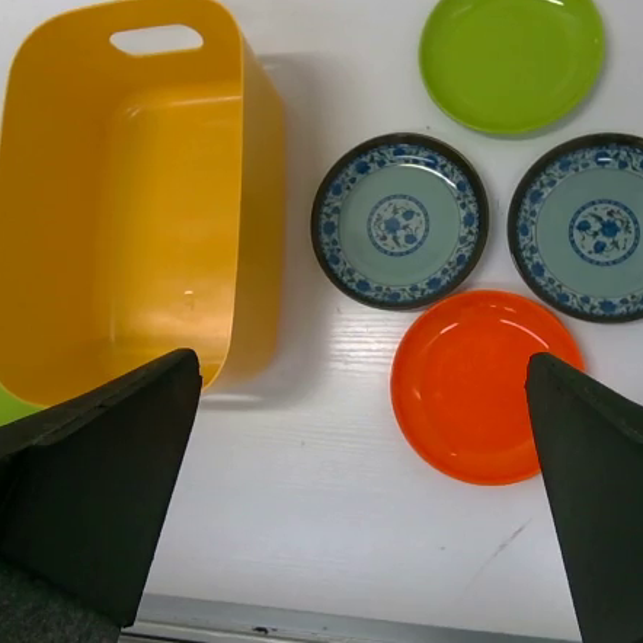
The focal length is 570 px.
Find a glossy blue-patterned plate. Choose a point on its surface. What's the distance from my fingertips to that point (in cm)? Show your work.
Where the fingertips would meet: at (359, 363), depth ~ 14.9 cm
Glossy blue-patterned plate: at (610, 220), depth ~ 45.6 cm
Forward = object depth - fingertip depth = 45.6 - 14.9 = 30.7 cm
Right of the fingertips ~ 18.8 cm
Down from the fingertips ~ -7.5 cm
Distance = sqrt(forward**2 + right**2 + down**2) = sqrt(30.7**2 + 18.8**2 + (-7.5)**2) = 36.8 cm
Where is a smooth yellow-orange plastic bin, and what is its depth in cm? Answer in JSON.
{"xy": [138, 210], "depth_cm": 54.5}
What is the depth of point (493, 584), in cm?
44.5
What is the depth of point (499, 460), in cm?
44.8
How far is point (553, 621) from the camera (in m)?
0.433
